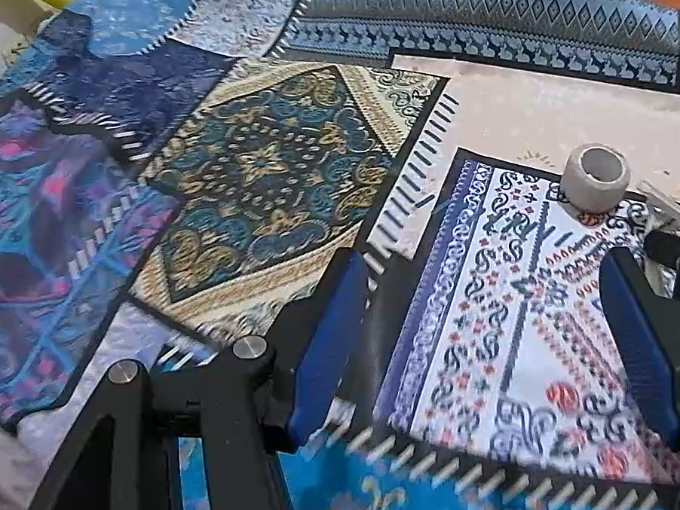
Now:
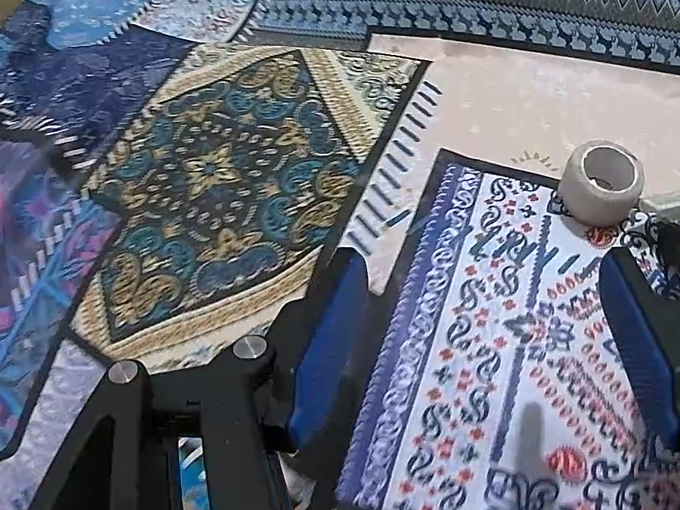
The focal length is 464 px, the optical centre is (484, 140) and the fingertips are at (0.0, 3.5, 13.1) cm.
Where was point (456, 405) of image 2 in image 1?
[472, 346]
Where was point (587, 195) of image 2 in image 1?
[584, 186]
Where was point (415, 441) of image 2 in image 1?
[438, 375]
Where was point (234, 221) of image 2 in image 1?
[284, 203]
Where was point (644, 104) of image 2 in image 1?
[631, 116]
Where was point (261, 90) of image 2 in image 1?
[303, 98]
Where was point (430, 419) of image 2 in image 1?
[450, 358]
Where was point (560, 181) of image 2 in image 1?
[561, 176]
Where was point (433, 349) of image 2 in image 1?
[454, 302]
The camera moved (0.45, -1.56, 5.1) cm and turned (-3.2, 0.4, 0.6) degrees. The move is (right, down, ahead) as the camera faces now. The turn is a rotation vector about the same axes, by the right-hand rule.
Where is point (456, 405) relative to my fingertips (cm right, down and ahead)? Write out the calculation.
Match in image 1: (472, 346)
Lens distortion: too large to triangulate
Estimated depth ≈ 15.3 cm
Right of the camera ≈ -1.0 cm
Down from the camera ≈ 9.9 cm
From the fingertips = (right, down, depth) − fingertips = (-1.0, 9.9, 15.3) − (0.0, 3.5, 13.1) = (-1.0, 6.4, 2.2) cm
Is that point where the fingertips would close? no
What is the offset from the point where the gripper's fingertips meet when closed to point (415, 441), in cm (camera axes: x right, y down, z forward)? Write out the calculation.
Match in image 1: (438, 375)
Lens distortion: too large to triangulate
Estimated depth ≈ 14.1 cm
Right of the camera ≈ -2.5 cm
Down from the camera ≈ 10.9 cm
From the fingertips = (right, down, depth) − fingertips = (-2.5, 10.9, 14.1) − (0.0, 3.5, 13.1) = (-2.5, 7.4, 1.0) cm
Is that point where the fingertips would close? no
